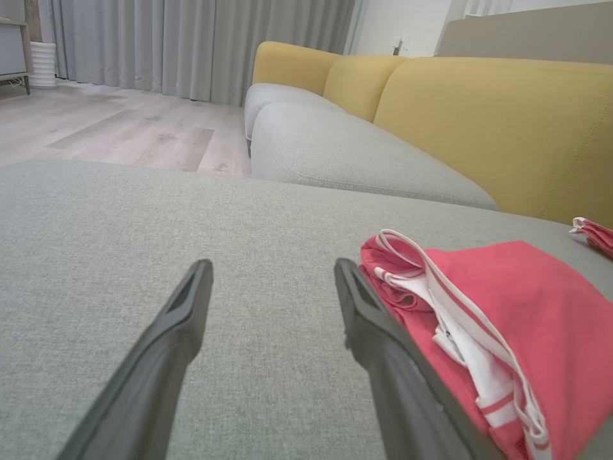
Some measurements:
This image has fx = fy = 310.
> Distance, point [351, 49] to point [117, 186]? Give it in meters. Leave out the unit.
3.536
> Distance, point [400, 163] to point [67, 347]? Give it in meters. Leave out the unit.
0.783
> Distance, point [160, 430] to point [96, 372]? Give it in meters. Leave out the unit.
0.129
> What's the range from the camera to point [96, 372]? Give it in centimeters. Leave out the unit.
15.0
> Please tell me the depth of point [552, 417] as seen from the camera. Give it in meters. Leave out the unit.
0.173
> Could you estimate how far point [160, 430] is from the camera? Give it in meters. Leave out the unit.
0.058
